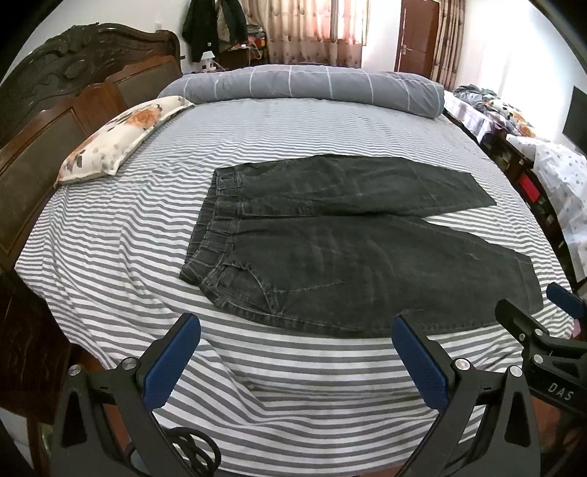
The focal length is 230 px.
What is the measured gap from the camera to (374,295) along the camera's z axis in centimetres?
29.0

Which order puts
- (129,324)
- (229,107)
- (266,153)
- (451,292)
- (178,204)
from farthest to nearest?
(229,107) → (266,153) → (178,204) → (451,292) → (129,324)

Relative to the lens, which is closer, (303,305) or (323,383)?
(323,383)

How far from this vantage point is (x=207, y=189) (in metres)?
0.428

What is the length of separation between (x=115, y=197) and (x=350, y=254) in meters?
0.550

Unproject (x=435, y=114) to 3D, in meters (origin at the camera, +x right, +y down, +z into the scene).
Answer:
(0.707, -0.629, 0.843)

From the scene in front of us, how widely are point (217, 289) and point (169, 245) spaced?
0.128 metres

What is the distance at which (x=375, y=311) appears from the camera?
279mm

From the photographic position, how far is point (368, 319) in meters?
0.273

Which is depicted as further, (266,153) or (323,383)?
(266,153)

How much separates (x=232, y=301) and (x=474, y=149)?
1084 mm

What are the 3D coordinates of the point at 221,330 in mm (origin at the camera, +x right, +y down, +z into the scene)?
(-93, 117, 263)

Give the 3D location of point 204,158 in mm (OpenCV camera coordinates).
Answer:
(-223, -203, 512)

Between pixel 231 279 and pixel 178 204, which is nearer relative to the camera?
pixel 231 279

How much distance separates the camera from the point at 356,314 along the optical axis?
27.6 centimetres

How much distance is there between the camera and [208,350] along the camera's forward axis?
0.232 m

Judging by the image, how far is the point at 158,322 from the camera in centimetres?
25.3

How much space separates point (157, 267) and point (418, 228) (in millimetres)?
448

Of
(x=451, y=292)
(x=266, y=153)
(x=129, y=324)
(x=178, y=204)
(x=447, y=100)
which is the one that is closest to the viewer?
(x=129, y=324)

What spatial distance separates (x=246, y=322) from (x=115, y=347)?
0.198 m

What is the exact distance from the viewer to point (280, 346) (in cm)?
25.7

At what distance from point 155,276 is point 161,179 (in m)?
0.274

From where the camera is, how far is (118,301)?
0.265 metres
